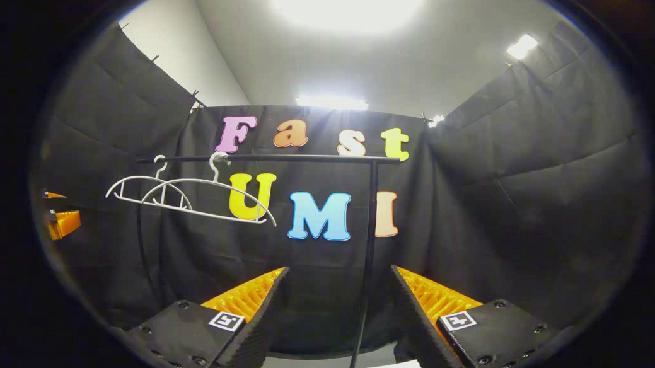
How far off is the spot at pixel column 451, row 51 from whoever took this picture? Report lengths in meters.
1.631

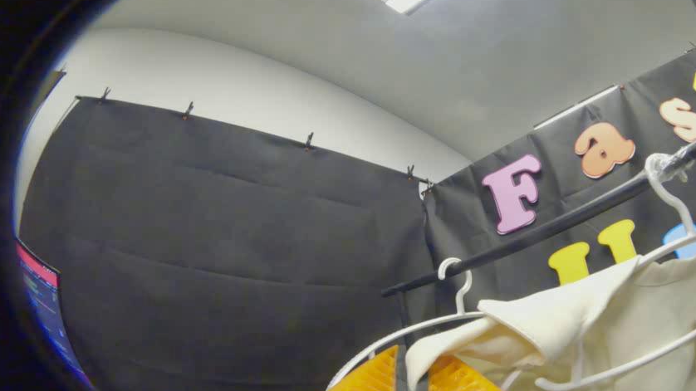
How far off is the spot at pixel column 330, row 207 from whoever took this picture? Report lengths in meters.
1.081

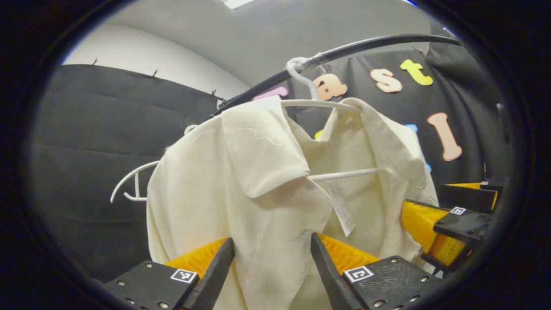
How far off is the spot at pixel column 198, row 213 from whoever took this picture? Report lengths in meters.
0.127

